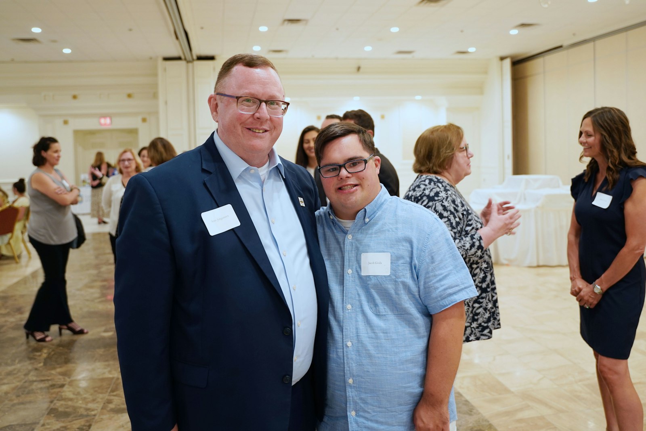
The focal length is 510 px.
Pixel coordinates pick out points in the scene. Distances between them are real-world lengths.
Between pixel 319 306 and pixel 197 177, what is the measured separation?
0.54 meters

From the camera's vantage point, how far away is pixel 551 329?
4801mm

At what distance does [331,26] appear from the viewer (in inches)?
396

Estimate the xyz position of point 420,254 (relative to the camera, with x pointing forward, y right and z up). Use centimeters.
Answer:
(153, 30, -12)

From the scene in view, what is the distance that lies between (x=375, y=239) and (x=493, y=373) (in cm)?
278

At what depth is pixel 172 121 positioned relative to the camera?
12.6 m

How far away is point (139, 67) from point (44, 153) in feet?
31.4

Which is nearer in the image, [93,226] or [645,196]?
[645,196]

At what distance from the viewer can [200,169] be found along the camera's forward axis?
1483mm

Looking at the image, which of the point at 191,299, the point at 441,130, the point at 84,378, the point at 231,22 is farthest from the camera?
the point at 231,22

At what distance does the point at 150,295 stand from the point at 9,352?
12.7 feet

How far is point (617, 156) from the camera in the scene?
8.18ft

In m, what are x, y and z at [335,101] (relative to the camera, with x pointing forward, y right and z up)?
(14.62, 0.37, 3.29)

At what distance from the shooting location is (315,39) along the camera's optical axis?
1114 centimetres

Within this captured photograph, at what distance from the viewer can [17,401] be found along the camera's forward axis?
3447mm

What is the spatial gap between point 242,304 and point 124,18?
8917mm

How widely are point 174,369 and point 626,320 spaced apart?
7.12ft

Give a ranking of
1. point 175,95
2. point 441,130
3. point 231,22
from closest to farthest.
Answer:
point 441,130, point 231,22, point 175,95

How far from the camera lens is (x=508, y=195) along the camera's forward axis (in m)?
8.24

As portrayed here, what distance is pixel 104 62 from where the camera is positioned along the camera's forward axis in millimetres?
12789

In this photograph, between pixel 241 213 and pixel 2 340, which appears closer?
pixel 241 213

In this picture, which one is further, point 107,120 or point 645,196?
point 107,120

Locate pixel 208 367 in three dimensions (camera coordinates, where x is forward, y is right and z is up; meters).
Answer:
(1.40, -0.32, -0.42)
